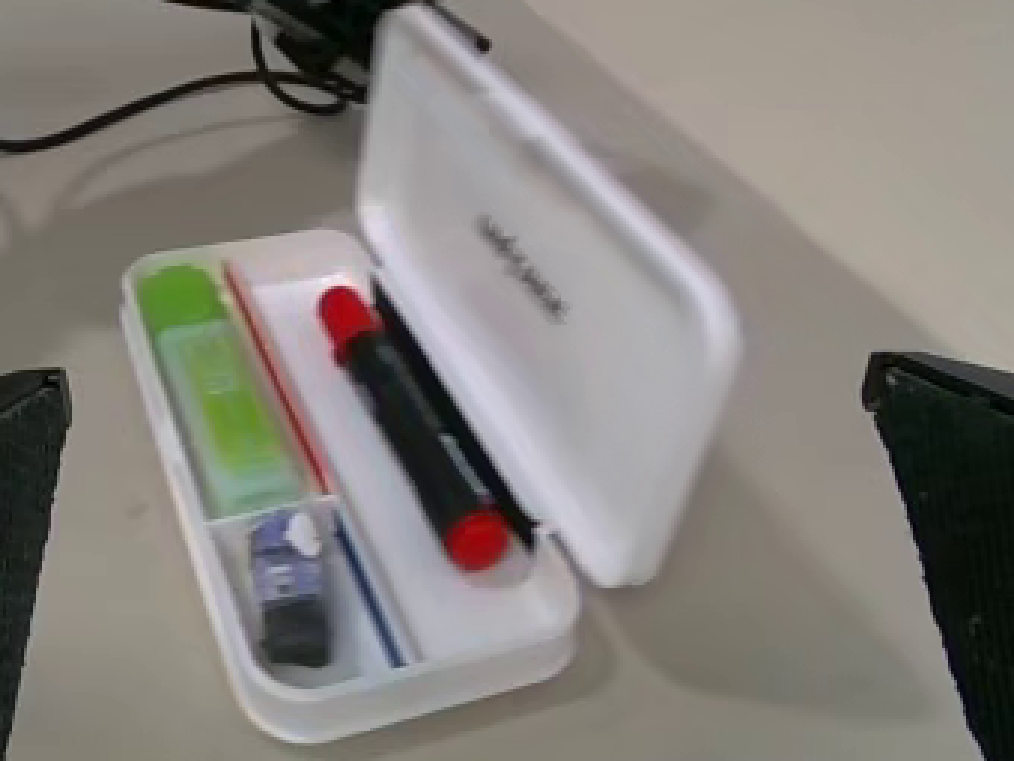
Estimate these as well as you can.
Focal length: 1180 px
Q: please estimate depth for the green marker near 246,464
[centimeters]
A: The distance from the camera to the green marker near 246,464 comes out to 32.9 centimeters.
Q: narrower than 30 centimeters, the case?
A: yep
